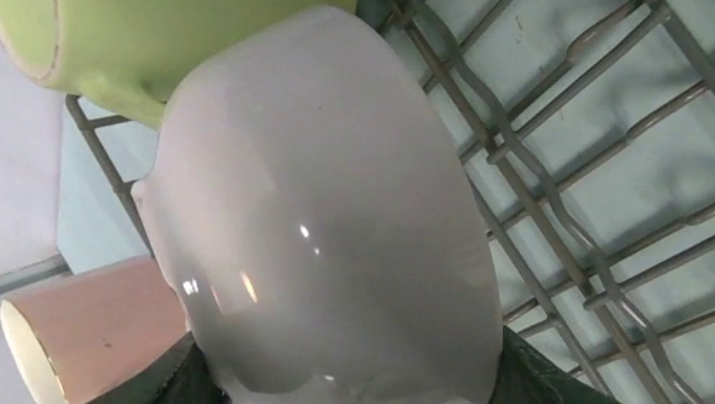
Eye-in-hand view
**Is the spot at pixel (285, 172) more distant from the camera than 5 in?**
no

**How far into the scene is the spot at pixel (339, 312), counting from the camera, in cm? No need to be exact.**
10 cm or so.

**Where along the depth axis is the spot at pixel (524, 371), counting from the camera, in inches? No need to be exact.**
Maybe 4 in.

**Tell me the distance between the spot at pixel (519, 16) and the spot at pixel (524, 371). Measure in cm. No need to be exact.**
They're about 13 cm apart.

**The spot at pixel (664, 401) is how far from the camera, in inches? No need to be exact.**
The spot at pixel (664, 401) sits about 8 in away.

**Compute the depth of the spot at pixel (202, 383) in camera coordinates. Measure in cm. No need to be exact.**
Roughly 10 cm from the viewpoint.

